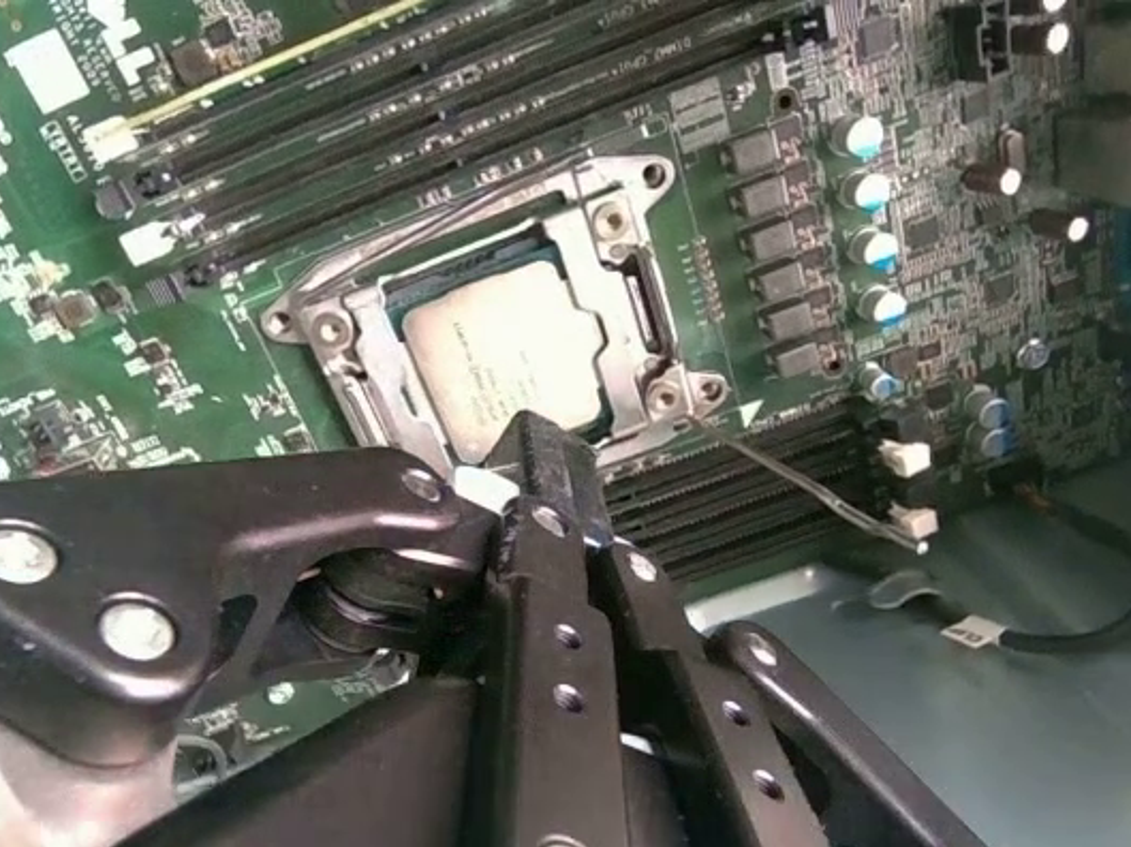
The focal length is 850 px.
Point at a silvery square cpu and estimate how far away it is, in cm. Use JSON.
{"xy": [497, 364], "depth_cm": 20.7}
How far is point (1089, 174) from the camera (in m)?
0.190
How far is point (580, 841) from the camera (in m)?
0.066
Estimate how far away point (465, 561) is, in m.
0.114
